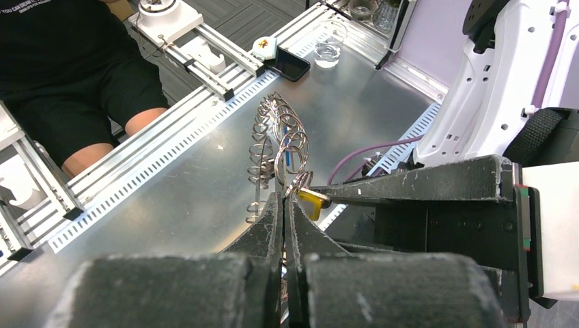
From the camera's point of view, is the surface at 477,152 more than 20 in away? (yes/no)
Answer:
no
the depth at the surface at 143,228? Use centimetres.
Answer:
I'd say 59.8 cm.
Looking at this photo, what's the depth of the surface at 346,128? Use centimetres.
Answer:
69.6 cm from the camera.
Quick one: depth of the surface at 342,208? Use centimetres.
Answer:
Close to 60.7 cm.
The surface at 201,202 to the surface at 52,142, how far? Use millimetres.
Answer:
Around 456 mm.
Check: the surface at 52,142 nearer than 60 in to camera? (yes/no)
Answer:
yes
